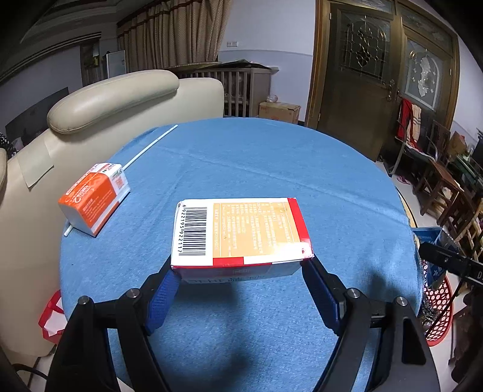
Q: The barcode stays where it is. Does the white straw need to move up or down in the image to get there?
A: down
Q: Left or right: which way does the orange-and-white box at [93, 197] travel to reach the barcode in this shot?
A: right
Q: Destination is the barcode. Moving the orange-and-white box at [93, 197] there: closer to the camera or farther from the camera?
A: closer
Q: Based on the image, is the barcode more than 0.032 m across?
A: no
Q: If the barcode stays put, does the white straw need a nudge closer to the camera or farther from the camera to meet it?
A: closer
